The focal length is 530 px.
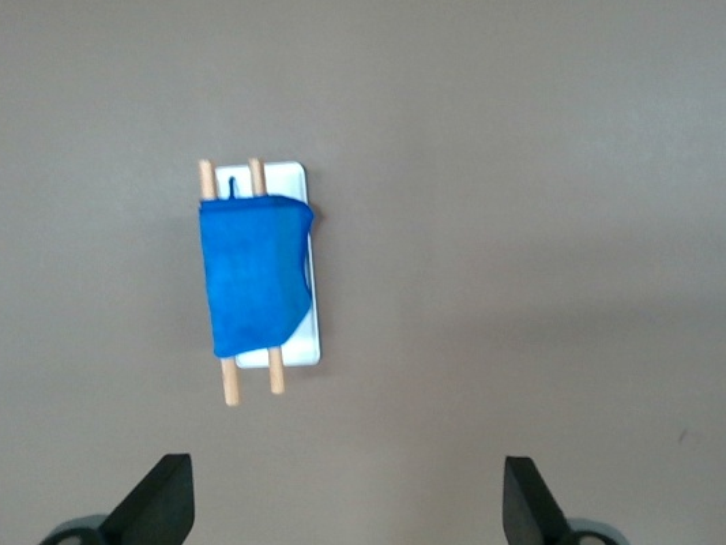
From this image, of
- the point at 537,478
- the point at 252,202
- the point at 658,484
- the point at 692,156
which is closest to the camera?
the point at 537,478

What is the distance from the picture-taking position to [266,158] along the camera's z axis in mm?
633

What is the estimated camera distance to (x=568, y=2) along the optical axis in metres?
0.59

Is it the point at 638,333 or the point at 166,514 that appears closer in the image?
the point at 166,514

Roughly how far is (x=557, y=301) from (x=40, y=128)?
655mm

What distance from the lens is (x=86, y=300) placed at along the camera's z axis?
66.6cm

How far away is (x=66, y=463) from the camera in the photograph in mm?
693

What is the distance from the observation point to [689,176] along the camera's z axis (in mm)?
604

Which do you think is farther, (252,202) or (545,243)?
(545,243)

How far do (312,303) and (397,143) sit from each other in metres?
0.21

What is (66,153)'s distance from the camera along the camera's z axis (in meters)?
0.65

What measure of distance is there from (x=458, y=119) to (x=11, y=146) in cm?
53.4

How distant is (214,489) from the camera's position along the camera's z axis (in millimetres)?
685

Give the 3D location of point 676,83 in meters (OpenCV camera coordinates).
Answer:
(0.359, -0.216, 0.594)

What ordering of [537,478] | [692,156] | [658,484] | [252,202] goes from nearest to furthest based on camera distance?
[537,478] → [252,202] → [692,156] → [658,484]

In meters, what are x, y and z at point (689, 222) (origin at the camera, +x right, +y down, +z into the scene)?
(0.387, -0.059, 0.610)

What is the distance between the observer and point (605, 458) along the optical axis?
648 millimetres

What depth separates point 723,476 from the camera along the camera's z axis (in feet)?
2.10

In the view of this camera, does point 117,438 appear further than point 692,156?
Yes

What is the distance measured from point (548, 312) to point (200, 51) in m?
0.51

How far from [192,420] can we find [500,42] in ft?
1.94

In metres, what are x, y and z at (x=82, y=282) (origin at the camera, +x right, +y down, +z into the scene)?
(-0.348, 0.013, 0.664)

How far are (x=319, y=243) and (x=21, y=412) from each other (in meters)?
0.45
